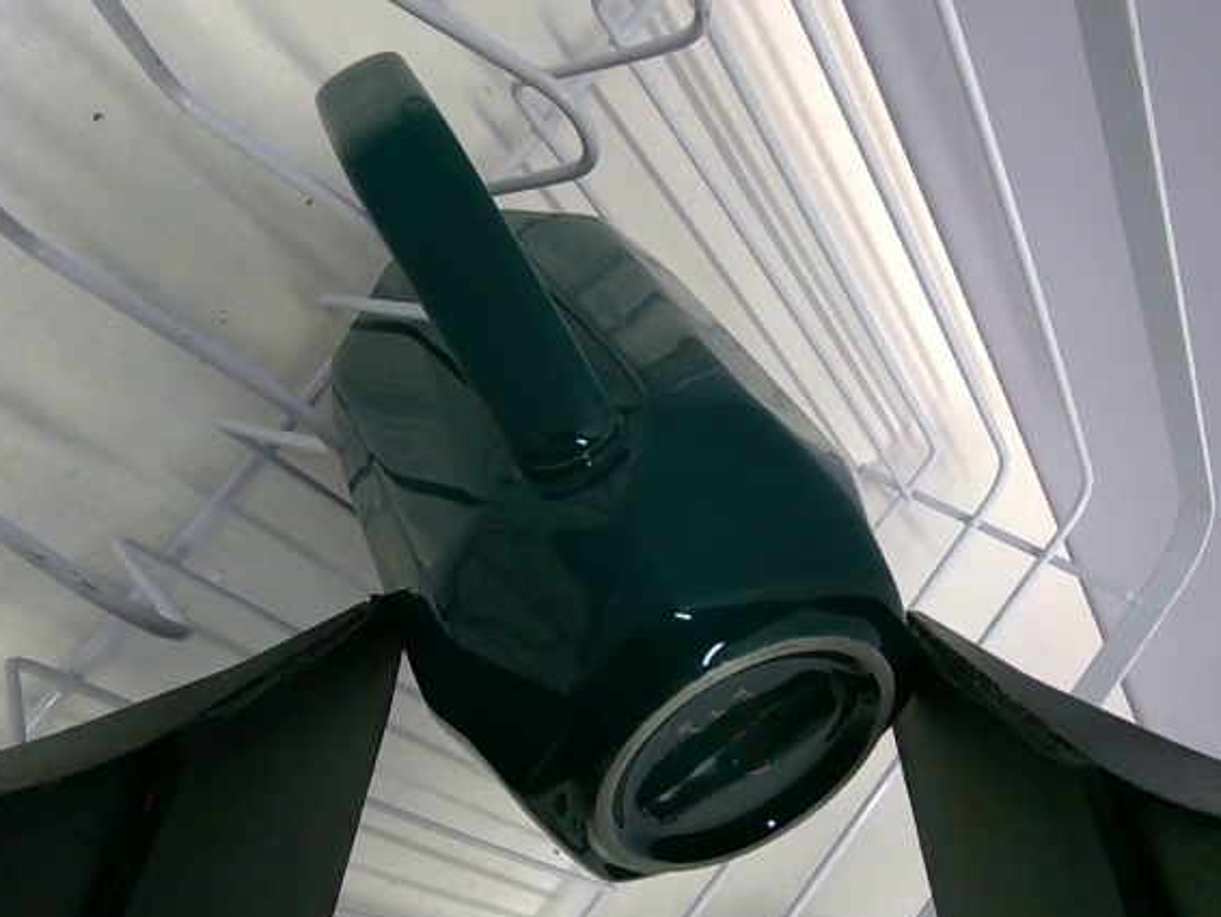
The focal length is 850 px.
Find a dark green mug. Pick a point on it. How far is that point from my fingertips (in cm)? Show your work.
Where the fingertips would meet: pixel (640, 624), depth ≈ 14.9 cm
Dark green mug: pixel (626, 540), depth ≈ 10.1 cm
Forward = object depth - fingertip depth = 10.1 - 14.9 = -4.8 cm
Right of the fingertips ≈ 0.0 cm
Down from the fingertips ≈ -1.6 cm
Distance = √(forward² + right² + down²) = √((-4.8)² + 0.0² + (-1.6)²) = 5.1 cm
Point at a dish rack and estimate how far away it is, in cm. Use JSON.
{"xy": [743, 108], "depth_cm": 23.7}
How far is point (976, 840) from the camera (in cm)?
10.6
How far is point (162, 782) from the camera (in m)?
0.081
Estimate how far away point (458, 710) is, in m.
0.112
